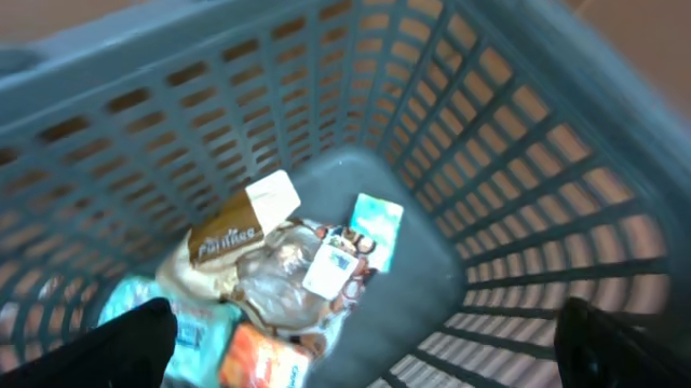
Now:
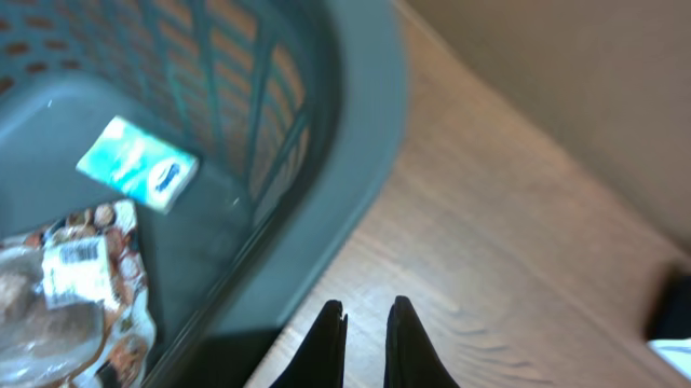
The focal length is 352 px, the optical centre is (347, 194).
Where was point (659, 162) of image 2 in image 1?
out of view
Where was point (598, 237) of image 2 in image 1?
out of view
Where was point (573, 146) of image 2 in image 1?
out of view
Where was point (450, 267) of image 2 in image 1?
hidden
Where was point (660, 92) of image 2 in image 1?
out of view
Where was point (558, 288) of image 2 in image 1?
out of view
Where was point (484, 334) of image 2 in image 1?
out of view
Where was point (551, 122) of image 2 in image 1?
out of view
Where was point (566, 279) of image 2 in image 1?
out of view
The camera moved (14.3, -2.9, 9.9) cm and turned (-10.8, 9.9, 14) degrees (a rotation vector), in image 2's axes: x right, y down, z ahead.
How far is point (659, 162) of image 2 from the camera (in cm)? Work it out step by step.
In image 1: out of view, so can't triangulate
Depth ~ 41.2 cm
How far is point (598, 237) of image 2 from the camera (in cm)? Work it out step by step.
In image 1: out of view, so can't triangulate
Depth ~ 43.7 cm
